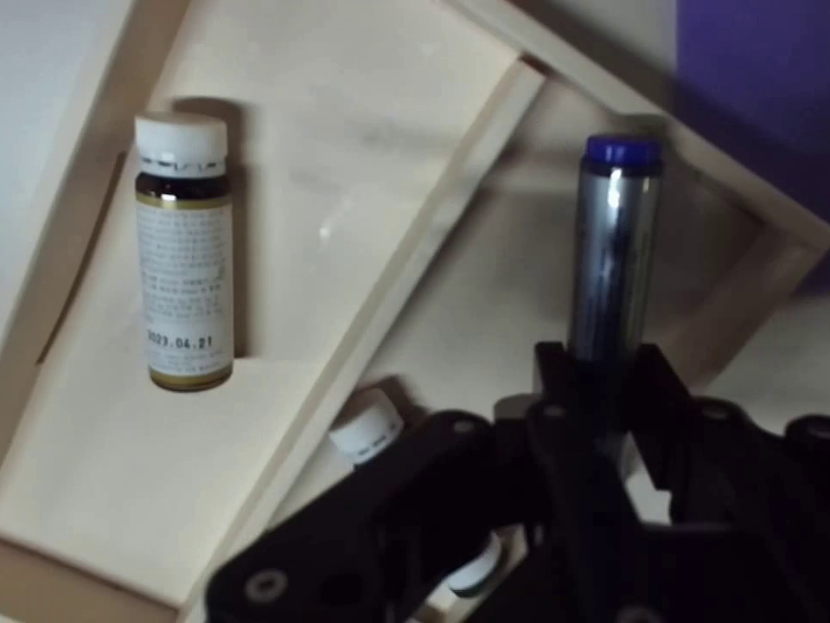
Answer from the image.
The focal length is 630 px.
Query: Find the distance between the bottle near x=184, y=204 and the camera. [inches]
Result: 6.5 inches
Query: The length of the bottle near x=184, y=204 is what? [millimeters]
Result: 79 millimeters
